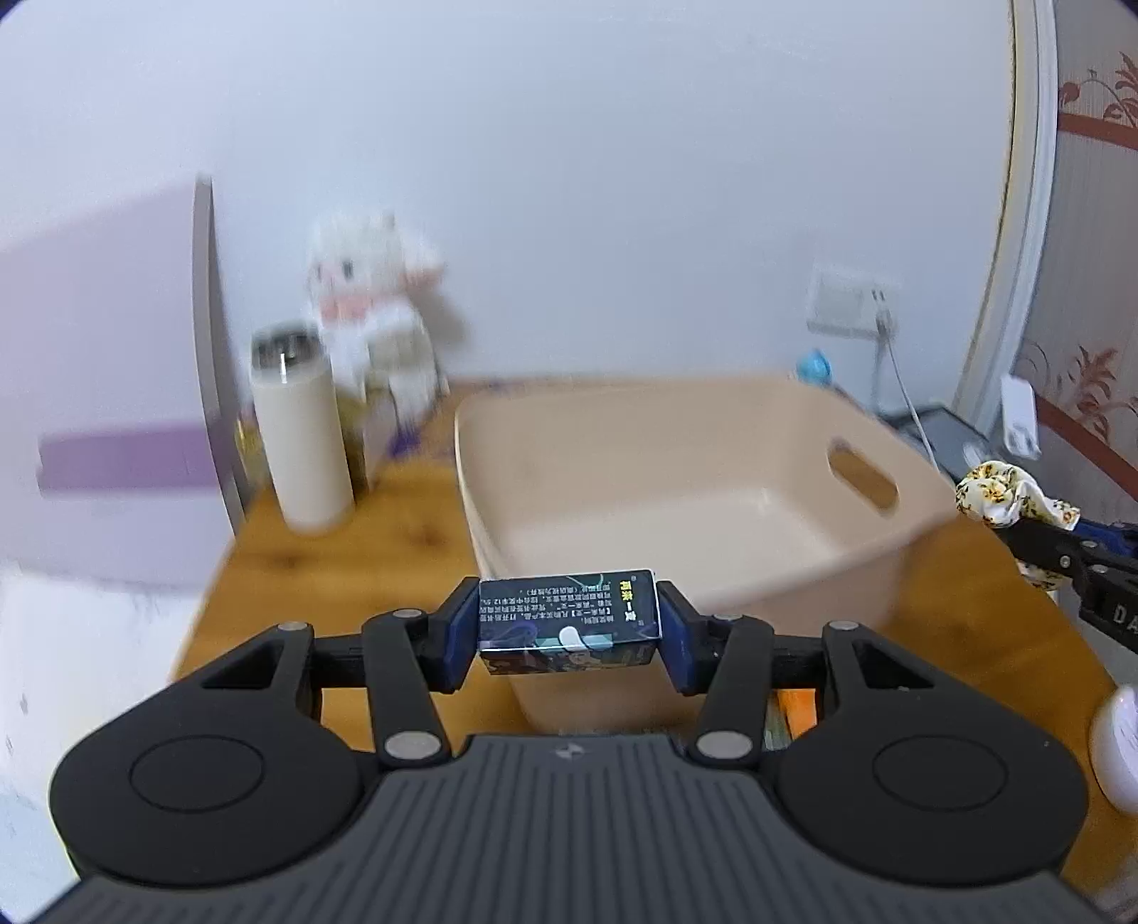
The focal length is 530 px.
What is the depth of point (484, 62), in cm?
45.7
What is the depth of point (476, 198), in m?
0.546
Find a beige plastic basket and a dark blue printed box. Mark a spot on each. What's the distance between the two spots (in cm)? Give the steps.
Beige plastic basket: at (683, 491), depth: about 44.2 cm
Dark blue printed box: at (567, 620), depth: about 13.2 cm
Gap in the image plane: about 9.7 cm
Depth gap = 44.2 - 13.2 = 31.0 cm
Straight-line distance = sqrt(gap in the image plane^2 + depth gap^2) = sqrt(9.7^2 + 31.0^2) = 32.5 cm
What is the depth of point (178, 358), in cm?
49.0
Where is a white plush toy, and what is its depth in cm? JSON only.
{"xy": [370, 313], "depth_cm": 48.4}
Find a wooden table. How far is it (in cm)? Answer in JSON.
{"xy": [342, 562], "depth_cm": 37.0}
